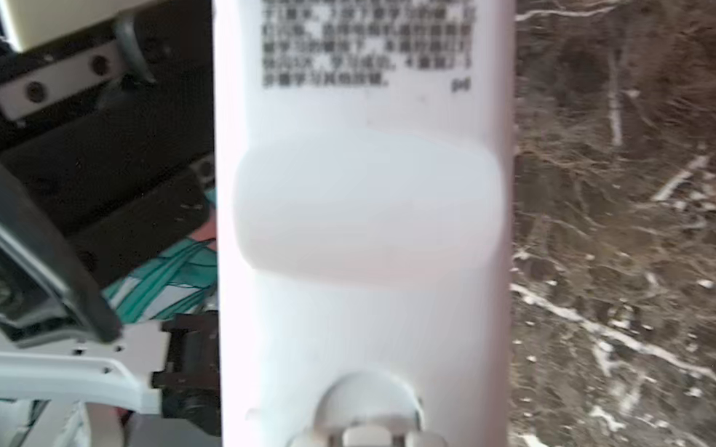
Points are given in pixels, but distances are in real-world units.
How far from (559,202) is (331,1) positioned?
35.1 cm

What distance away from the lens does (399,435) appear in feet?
0.24

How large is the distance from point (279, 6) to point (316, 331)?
0.04 meters

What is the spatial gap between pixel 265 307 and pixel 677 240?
0.32 m

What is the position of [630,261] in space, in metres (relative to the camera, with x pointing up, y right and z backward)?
(-0.024, 0.181, -0.323)

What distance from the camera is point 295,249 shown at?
0.07m

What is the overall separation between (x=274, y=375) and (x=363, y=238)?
24mm

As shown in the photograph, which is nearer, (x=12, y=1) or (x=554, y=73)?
(x=12, y=1)

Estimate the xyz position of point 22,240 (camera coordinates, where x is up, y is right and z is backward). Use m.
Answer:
(-0.003, -0.061, -0.090)

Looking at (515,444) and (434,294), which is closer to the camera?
(434,294)

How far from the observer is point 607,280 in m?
0.33

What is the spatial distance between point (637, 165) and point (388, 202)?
0.34m

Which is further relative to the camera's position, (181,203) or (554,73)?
(554,73)

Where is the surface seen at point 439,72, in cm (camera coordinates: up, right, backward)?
(2.0, 1.2, -7.1)

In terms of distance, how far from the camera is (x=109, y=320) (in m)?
0.09

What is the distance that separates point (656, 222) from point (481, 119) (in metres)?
0.31

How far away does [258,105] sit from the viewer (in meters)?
0.07

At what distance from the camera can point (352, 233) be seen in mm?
73

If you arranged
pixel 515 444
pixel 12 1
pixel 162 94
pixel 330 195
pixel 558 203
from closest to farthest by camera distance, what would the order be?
pixel 330 195 → pixel 12 1 → pixel 162 94 → pixel 515 444 → pixel 558 203

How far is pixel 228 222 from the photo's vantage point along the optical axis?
75 millimetres

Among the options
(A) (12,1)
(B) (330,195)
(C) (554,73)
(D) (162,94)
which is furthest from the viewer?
(C) (554,73)

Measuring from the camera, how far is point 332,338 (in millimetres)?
74

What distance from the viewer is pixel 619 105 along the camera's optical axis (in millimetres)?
376
